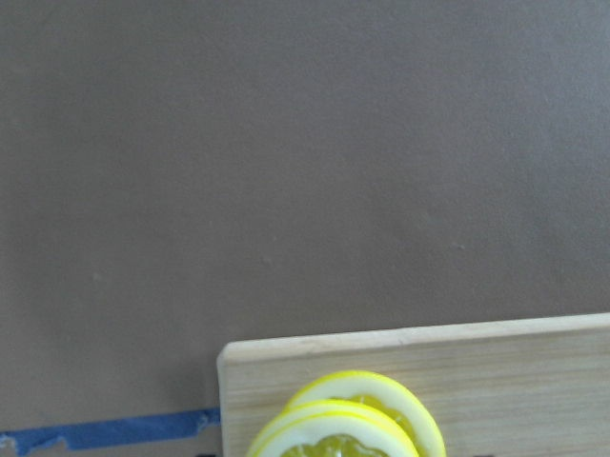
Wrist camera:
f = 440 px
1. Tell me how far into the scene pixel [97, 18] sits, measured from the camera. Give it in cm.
around 17.3 cm
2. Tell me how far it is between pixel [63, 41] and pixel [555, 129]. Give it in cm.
around 19.7 cm
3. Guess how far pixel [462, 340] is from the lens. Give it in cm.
around 15.4 cm
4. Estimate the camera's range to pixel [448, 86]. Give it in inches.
around 6.9 in
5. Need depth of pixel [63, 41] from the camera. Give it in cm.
around 17.2 cm
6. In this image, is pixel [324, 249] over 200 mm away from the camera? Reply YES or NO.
NO
